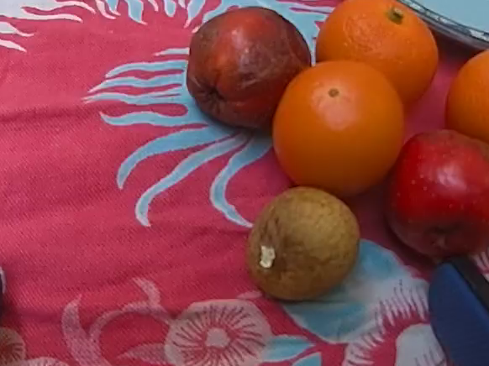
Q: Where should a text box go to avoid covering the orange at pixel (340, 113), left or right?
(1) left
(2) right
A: 1
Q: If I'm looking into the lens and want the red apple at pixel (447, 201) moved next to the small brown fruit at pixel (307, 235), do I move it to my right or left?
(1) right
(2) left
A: 1
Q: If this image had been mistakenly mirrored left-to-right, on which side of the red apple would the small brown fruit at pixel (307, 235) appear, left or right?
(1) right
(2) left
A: 1
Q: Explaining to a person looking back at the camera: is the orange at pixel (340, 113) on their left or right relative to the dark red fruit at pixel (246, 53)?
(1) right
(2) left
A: 2
